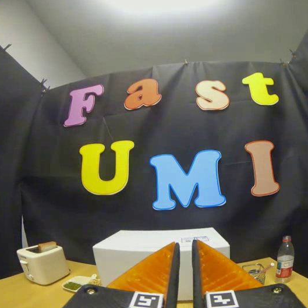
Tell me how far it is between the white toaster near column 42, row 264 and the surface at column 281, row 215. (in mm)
1052 mm
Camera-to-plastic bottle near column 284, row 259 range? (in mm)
406 mm
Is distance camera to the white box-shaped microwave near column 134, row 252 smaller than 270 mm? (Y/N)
N
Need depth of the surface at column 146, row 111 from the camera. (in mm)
1049 mm
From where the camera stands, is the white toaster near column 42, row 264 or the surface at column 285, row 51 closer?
The white toaster near column 42, row 264
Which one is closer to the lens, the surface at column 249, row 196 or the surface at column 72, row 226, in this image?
The surface at column 249, row 196
